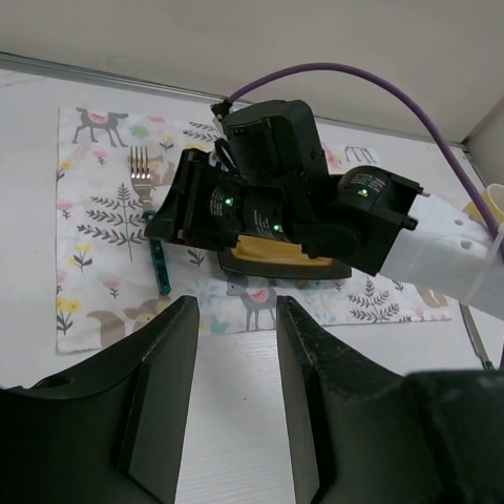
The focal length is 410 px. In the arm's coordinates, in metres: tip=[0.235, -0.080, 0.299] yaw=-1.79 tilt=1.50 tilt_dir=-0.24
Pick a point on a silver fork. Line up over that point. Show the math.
Silver fork: pixel (141, 179)
Going straight down, the gripper lands at: (135, 448)
Gap right in the picture: about -0.043 m
Gap up in the picture: about 0.332 m
Picture right, in the arm's axes = (cos(yaw), sin(yaw)) = (cos(-1.79), sin(-1.79)) = (-0.217, -0.976)
Picture up, in the arm's axes = (-sin(yaw), cos(yaw)) = (0.976, -0.217)
Move = gap right * picture right + gap up * picture up = -0.043 * (-0.217, -0.976) + 0.332 * (0.976, -0.217) = (0.333, -0.030) m
Goal = tip + move = (0.235, -0.080) + (0.333, -0.030) = (0.568, -0.110) m
Distance to move = sqrt(0.333^2 + (-0.030)^2) = 0.334 m
Lined up before the move (within 0.02 m)? 0.334 >= 0.02, so no
